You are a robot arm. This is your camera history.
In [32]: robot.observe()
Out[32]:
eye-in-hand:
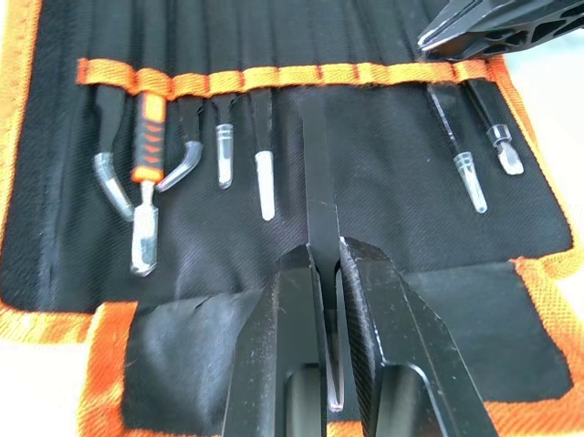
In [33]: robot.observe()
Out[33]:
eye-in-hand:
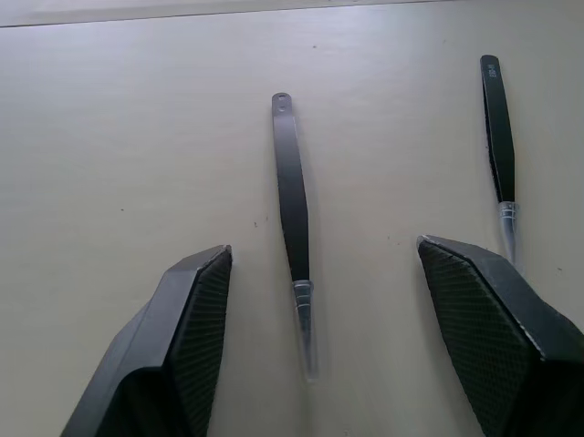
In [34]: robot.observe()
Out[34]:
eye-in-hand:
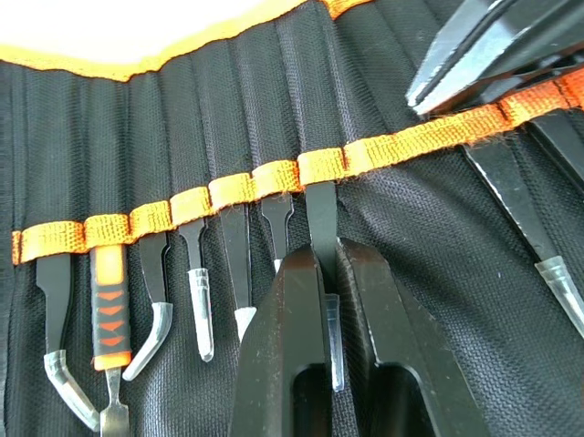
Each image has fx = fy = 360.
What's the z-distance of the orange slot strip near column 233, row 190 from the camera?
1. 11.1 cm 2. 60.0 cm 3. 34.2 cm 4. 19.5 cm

1

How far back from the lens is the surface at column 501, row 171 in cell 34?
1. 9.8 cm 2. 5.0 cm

1

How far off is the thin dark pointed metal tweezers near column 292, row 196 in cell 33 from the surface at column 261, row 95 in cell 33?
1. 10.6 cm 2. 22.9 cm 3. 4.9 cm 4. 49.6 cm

3

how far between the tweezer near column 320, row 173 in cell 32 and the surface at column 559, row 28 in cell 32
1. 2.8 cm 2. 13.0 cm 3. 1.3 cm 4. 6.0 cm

2

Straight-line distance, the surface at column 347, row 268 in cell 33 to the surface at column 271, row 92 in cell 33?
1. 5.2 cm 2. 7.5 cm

2

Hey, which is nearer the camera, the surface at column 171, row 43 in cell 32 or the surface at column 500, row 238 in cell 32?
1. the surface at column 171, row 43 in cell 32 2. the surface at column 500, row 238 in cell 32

2

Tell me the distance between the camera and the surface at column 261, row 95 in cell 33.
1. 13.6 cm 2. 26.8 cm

1

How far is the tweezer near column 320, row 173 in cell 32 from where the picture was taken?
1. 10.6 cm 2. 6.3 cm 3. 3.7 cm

1

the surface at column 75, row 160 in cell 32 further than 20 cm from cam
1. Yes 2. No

2

